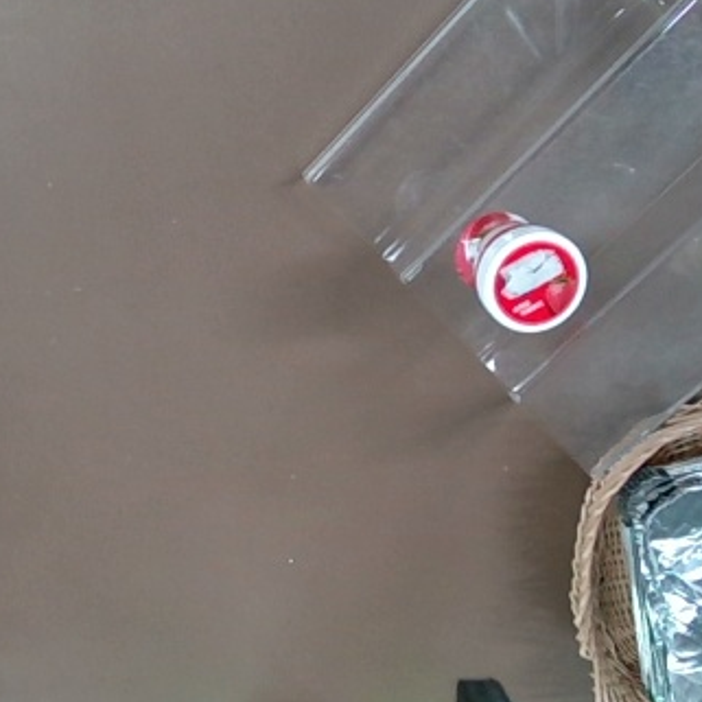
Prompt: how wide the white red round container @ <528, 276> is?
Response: 1.9 in

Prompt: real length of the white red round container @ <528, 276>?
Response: 2.8 in

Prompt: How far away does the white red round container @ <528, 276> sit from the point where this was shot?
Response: 16.5 in

